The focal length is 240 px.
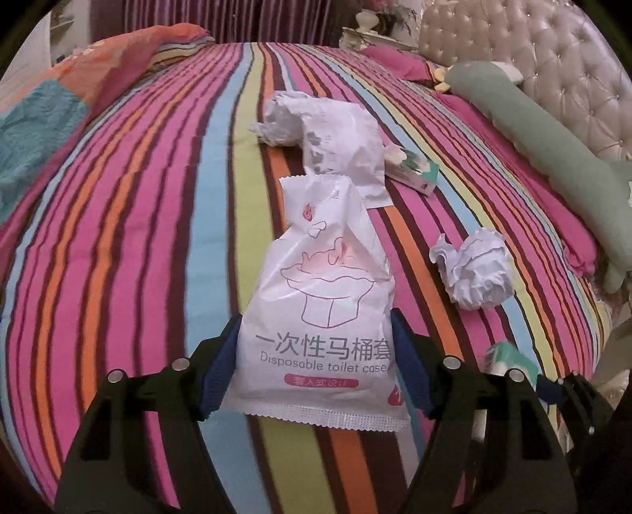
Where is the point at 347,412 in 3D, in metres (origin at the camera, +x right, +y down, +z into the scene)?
(0.013, 0.066, 0.088)

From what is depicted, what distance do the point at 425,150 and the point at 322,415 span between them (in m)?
0.380

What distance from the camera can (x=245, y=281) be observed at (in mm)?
165

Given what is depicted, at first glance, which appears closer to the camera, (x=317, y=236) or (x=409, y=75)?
(x=317, y=236)

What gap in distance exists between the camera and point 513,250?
240 mm

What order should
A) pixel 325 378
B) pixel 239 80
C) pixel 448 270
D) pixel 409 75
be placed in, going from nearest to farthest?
pixel 325 378
pixel 448 270
pixel 239 80
pixel 409 75

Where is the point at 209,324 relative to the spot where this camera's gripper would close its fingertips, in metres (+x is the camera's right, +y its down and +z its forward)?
(-0.069, 0.009, 0.012)

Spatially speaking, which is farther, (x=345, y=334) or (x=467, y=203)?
(x=467, y=203)

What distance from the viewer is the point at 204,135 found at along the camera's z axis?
257 mm

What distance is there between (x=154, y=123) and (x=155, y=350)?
1.079 ft

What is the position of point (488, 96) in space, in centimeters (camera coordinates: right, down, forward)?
(50.0, -46.6, 44.9)

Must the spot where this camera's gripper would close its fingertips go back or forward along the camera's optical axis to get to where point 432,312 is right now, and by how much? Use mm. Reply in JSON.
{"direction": "forward", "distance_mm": 44}

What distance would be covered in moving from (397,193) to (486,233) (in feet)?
0.364

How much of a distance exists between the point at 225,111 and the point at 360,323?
354 mm

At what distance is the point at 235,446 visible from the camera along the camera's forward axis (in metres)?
0.103

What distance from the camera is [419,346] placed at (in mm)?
81

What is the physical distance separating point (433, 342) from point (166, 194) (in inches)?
9.40

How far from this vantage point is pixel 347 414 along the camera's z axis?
88mm

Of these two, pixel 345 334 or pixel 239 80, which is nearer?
pixel 345 334

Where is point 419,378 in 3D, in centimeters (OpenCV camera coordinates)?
(3.6, 4.2, 7.2)

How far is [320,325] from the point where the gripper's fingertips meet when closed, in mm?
42

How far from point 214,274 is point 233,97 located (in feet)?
1.121

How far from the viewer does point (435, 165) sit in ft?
0.841

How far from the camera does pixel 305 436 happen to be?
11.4cm

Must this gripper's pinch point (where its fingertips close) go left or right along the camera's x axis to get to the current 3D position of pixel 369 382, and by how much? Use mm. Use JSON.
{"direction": "right", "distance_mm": 22}

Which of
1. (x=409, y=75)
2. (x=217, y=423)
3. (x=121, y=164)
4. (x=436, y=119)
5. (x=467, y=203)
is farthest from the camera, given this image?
(x=409, y=75)

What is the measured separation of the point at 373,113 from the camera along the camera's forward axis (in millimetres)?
373
